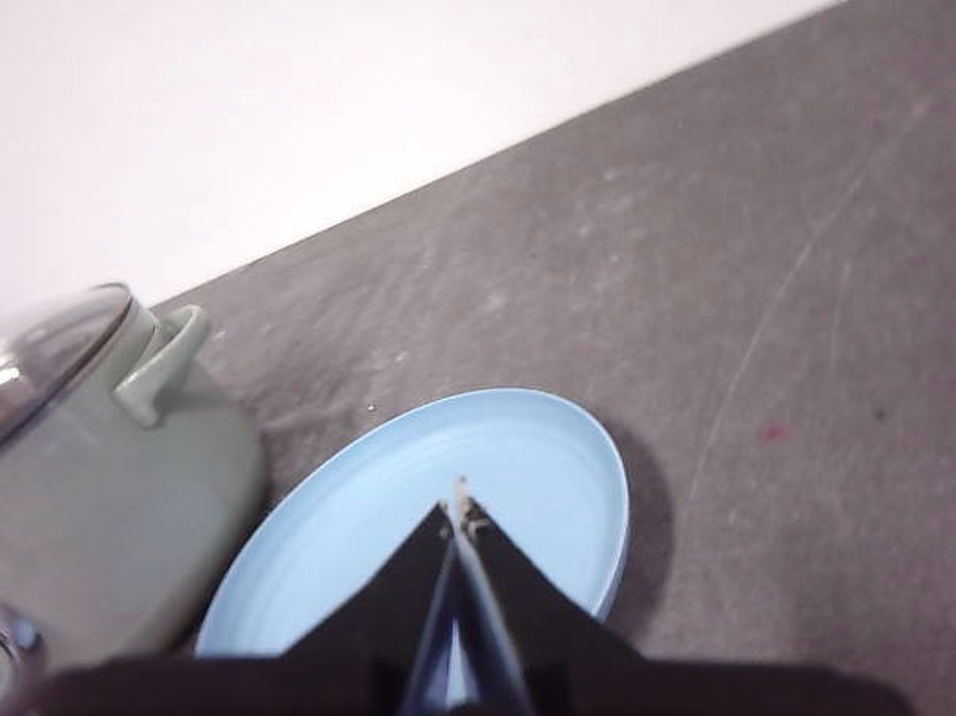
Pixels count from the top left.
Query: Do we move right or left to line up with the lid near 0,373? Answer in a sentence.
Result: Relative to my fingers, the lid near 0,373 is on my left.
Query: how far left-right is the plate near 538,461 relative to the hand
[cm] Answer in a sentence.
Result: In the left-right direction, the plate near 538,461 is displaced from the claw by 3.7 centimeters right.
Query: How much more forward travel do the fingers need to be level with the lid near 0,373 in cm? Answer in a sentence.
Result: The remaining forward travel before the fingers are even with the lid near 0,373 is 31.8 centimeters.
Query: How far must the end effector move forward until its tips are level with the plate near 538,461 in cm? Answer in a sentence.
Result: Counting only the direction the gripper points, the plate near 538,461 is ahead of the jaw tips by 17.6 centimeters.
